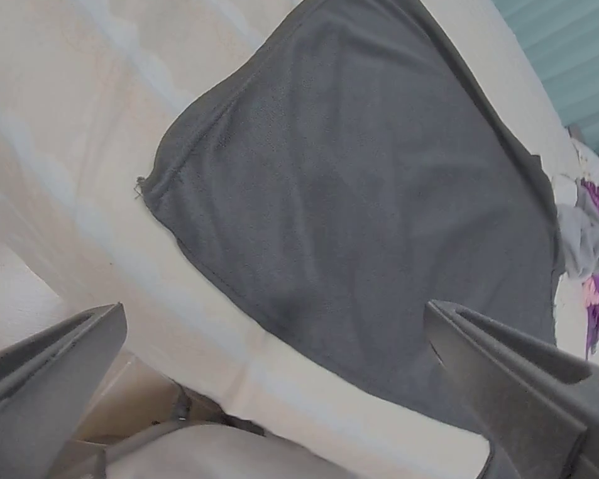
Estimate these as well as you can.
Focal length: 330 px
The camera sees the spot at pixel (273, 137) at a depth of 17.5 centimeters.
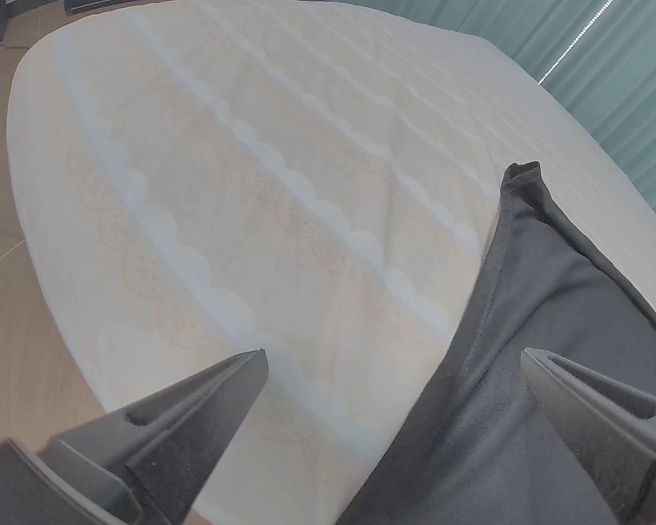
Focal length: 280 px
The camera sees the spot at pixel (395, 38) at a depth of 37.0 centimeters.
